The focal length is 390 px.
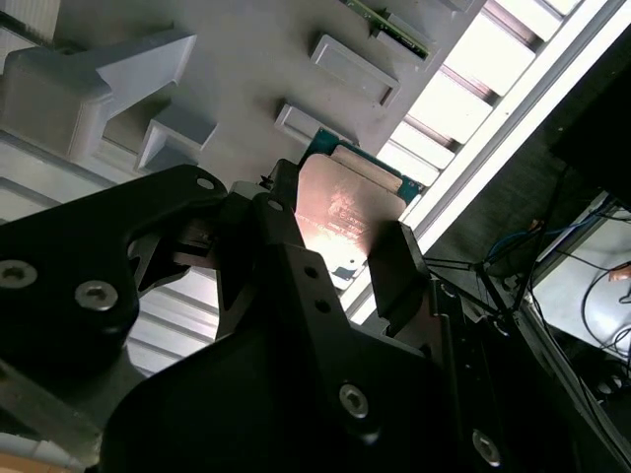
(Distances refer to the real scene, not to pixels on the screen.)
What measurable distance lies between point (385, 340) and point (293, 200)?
53 millimetres

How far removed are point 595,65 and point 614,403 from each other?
144.2 centimetres

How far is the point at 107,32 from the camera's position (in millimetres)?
240

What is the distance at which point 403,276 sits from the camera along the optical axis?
0.433 feet

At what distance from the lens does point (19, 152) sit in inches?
11.31

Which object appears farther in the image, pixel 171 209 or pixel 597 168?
pixel 597 168

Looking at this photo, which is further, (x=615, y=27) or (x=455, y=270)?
(x=455, y=270)

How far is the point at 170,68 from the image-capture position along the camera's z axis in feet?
0.753

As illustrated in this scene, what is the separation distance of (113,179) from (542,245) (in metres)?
1.136

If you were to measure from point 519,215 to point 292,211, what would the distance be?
53.20 inches

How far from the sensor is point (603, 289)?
4.166 feet

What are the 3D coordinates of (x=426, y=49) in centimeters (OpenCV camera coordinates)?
(6.4, -10.5, 22.1)

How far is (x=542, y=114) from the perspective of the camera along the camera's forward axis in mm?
273

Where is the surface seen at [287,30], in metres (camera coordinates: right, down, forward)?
(-0.016, -0.126, 0.239)

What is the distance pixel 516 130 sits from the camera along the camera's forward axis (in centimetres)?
27.8

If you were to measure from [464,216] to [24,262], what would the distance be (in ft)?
4.397

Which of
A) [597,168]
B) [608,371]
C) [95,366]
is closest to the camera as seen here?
[95,366]

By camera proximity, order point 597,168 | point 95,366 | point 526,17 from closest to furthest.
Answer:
point 95,366 → point 526,17 → point 597,168

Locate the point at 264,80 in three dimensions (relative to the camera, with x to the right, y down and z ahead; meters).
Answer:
(-0.032, -0.101, 0.254)

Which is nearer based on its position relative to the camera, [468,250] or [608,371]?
[468,250]

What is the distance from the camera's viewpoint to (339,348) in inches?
2.79

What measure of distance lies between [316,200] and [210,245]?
51mm

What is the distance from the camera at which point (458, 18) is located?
233mm
